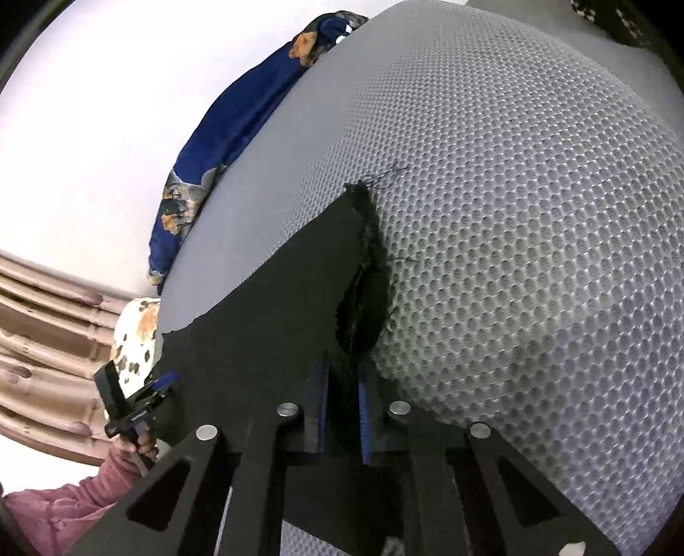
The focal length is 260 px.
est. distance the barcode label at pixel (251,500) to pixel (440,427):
No barcode label visible
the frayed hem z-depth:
125 mm
